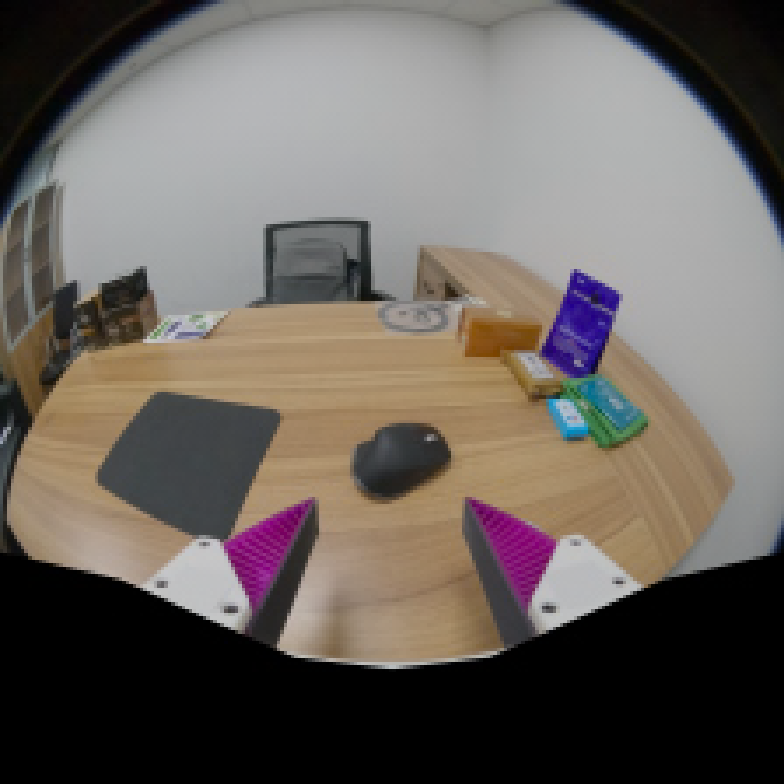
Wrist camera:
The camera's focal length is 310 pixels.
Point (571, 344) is 2 inches above the table.
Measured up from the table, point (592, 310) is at 5 inches.
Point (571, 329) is 3 inches above the table.
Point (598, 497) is 0 inches above the table.
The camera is 11 inches above the table.
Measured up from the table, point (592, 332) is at 4 inches.
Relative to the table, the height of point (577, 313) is 5 inches.
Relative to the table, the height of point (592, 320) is 5 inches.
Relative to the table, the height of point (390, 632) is 0 inches.
